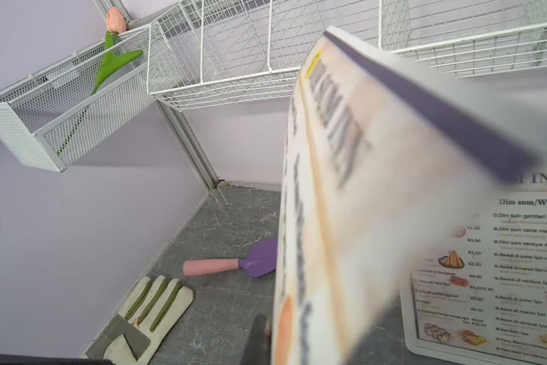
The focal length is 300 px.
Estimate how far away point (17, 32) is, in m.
0.492
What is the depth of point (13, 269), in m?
0.484
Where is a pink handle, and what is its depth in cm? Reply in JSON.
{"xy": [207, 266], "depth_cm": 54.5}
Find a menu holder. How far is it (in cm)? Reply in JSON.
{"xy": [512, 301], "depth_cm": 27.6}
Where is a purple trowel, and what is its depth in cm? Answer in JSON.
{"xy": [261, 262], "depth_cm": 52.6}
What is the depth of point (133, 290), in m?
0.636
